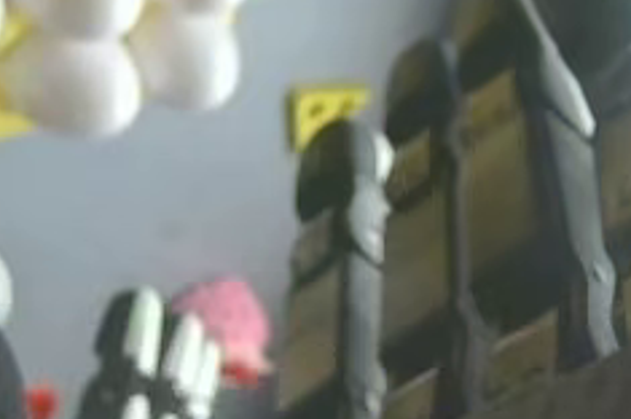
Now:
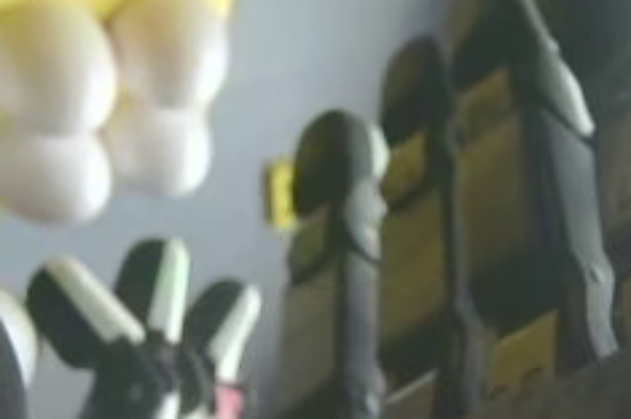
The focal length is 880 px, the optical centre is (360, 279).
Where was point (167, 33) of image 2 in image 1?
out of view
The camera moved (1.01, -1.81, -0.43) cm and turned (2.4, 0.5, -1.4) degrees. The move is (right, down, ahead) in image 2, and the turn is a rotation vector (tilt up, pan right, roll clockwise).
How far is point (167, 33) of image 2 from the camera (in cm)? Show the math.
Same point in image 1: out of view, so can't triangulate
Estimated depth: about 28.4 cm
